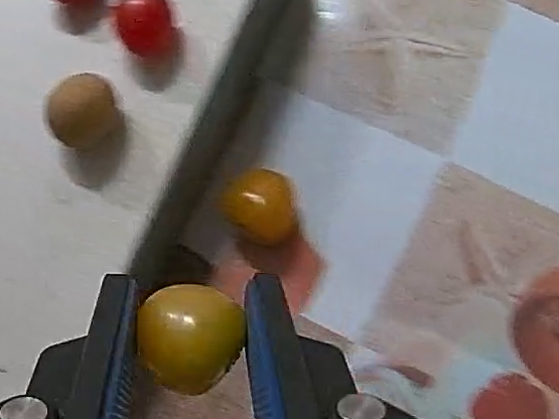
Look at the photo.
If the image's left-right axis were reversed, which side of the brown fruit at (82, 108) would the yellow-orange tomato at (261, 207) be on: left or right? Left
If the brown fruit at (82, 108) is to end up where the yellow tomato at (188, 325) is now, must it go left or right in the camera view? Right
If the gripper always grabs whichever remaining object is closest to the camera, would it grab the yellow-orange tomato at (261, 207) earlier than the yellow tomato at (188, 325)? No
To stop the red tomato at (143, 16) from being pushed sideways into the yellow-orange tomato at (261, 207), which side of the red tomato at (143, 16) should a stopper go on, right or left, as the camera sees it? Right
